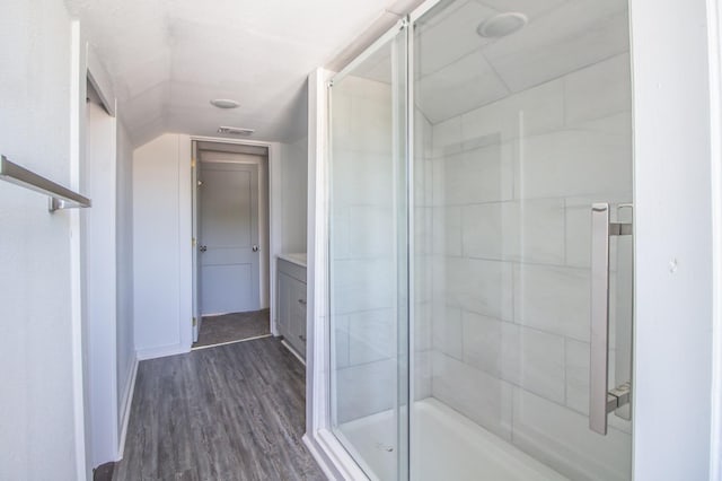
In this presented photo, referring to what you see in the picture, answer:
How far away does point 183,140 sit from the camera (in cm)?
349

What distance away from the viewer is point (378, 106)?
1.83 m

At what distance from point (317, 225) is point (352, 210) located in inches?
8.4

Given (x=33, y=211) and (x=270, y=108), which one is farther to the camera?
(x=270, y=108)

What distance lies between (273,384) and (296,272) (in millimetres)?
977

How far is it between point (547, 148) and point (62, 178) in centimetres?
190

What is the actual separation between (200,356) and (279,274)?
1.09 m

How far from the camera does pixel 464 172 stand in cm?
205

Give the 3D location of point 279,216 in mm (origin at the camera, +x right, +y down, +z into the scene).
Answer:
(-933, -277, 4039)

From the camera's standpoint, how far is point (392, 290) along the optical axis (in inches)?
68.9

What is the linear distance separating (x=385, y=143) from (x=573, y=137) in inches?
33.2

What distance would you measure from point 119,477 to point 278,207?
2.74 metres

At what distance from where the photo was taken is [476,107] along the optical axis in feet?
6.37

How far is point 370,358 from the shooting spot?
1.96 m

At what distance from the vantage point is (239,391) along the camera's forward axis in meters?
2.75

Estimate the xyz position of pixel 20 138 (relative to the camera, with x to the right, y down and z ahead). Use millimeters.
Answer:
(-746, -224, 777)

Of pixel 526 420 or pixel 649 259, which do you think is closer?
pixel 649 259

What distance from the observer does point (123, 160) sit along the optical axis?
2.42m

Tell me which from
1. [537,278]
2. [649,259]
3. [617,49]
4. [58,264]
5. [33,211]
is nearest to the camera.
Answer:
[649,259]

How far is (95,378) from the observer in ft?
5.95

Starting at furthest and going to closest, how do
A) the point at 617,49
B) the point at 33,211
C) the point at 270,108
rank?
the point at 270,108 → the point at 617,49 → the point at 33,211

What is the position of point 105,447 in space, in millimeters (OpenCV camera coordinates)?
(-1366, 1107, 1893)

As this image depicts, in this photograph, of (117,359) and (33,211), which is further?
(117,359)
